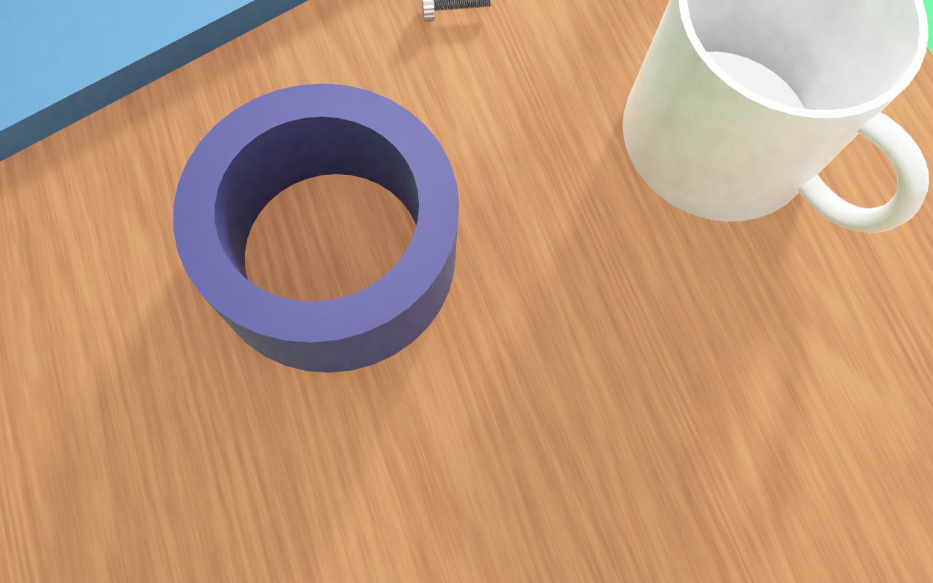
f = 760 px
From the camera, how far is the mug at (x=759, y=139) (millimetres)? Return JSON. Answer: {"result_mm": 280}
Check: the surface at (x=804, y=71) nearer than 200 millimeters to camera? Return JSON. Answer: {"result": false}
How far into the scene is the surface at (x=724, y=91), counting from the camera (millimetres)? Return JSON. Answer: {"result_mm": 268}
